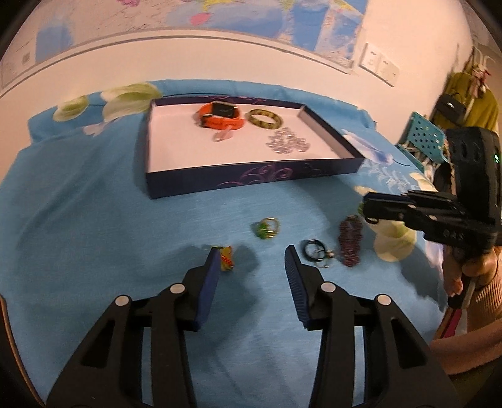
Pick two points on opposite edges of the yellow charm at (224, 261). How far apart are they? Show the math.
True size: about 1.8 cm
Edge pixels: (223, 247), (226, 271)
Size in the image = sqrt((226 - 223)^2 + (271 - 247)^2) = 24 px
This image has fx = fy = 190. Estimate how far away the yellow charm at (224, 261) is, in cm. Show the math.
Distance = focal length * true size / size in the image = 190 * 1.8 / 24 = 14.2 cm
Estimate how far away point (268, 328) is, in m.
0.11
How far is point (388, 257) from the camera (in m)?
0.18
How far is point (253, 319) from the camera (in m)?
0.11
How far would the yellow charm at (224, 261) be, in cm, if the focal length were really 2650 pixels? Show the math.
Distance = focal length * true size / size in the image = 2650 * 1.8 / 24 = 198.8 cm
